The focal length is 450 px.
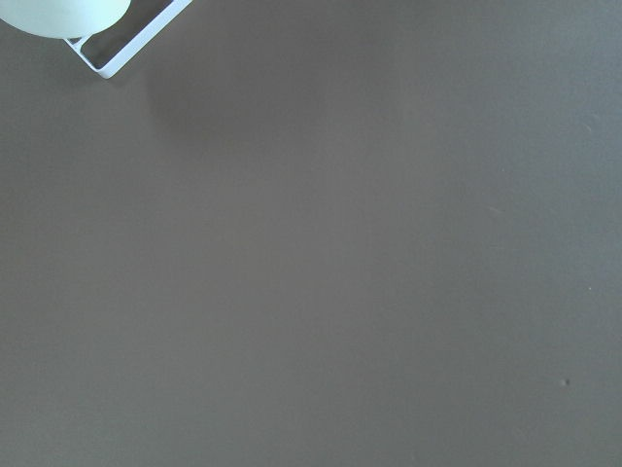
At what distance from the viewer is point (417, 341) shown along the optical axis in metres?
0.329

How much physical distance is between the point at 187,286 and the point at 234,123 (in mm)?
123

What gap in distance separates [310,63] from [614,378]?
1.059 feet

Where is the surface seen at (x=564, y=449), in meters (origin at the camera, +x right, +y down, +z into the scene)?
(0.187, 0.157, 0.332)

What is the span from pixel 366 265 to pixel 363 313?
3.5 centimetres

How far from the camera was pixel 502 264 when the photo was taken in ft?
1.082

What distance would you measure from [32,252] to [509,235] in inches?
13.57

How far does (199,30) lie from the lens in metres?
0.325

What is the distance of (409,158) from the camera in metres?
0.328

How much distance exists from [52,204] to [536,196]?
350 mm

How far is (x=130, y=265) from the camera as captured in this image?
12.76 inches

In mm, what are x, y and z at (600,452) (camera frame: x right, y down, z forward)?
(215, 161, 334)

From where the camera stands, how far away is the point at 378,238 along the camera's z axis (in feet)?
1.072

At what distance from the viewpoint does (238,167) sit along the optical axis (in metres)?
0.326

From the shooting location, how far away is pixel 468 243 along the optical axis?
32.9 cm

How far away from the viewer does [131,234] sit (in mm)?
324

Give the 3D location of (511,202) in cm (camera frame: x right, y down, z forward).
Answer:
(14.6, -2.4, 33.0)

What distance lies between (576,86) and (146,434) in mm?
403
